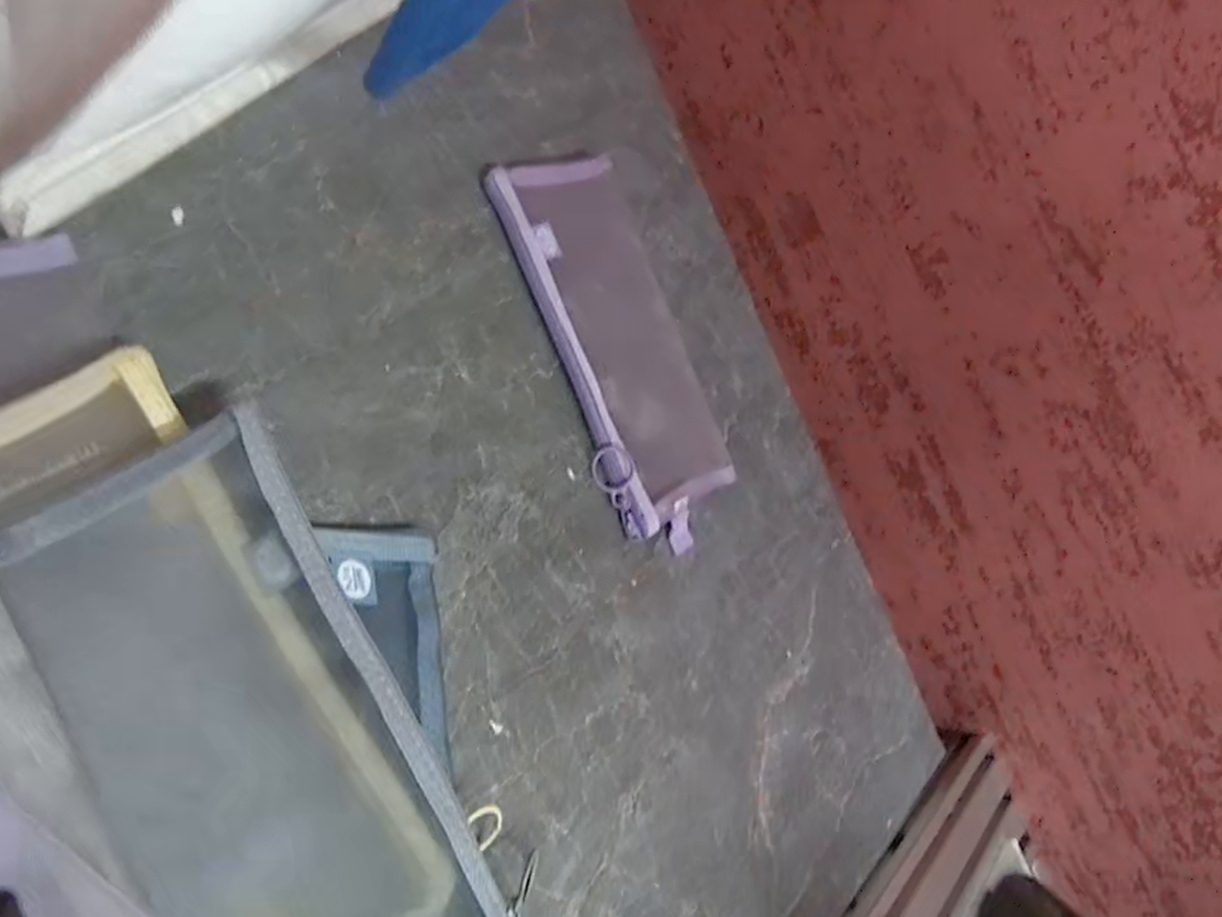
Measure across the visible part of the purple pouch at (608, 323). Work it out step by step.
Physical size ≈ 23.1 cm
Edge pixels: (548, 163), (691, 544)
Apparent size = √((691 − 548)² + (544 − 163)²) = 407 px
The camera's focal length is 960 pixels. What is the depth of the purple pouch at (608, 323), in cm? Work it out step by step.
Distance from the camera = focal length × physical size / apparent size = 960 × 23.1 / 407 = 54.5 cm
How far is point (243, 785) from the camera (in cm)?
32.8
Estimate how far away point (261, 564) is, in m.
0.358
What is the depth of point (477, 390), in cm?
48.6
